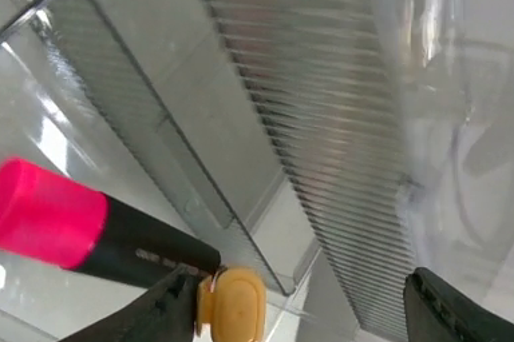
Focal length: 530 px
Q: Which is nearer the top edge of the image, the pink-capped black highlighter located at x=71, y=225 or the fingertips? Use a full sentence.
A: The pink-capped black highlighter located at x=71, y=225 is closer to the top edge than the fingertips.
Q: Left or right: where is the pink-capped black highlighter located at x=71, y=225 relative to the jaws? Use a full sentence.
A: The lateral correction needed for the pink-capped black highlighter located at x=71, y=225 is to the left.
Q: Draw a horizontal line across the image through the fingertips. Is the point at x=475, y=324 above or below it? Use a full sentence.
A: In the image, the point at x=475, y=324 is below the fingertips.
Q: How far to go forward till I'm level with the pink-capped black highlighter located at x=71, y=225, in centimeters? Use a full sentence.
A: Only counting the approach direction, the pink-capped black highlighter located at x=71, y=225 is forward of the fingertip plane by 1.7 cm.
